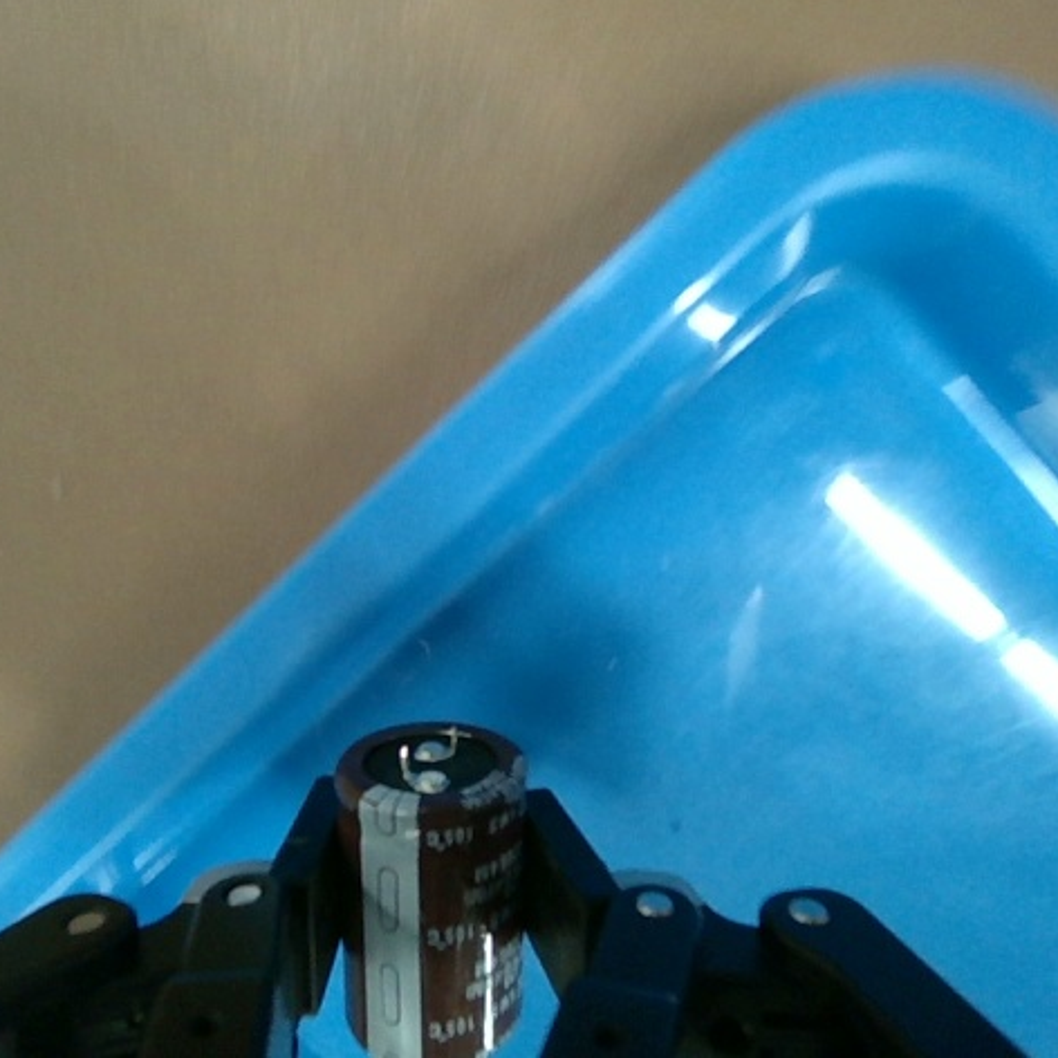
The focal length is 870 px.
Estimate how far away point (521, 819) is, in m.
0.132
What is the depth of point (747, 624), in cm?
16.2
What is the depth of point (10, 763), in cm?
19.0
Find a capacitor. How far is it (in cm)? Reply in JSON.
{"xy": [433, 794], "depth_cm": 12.5}
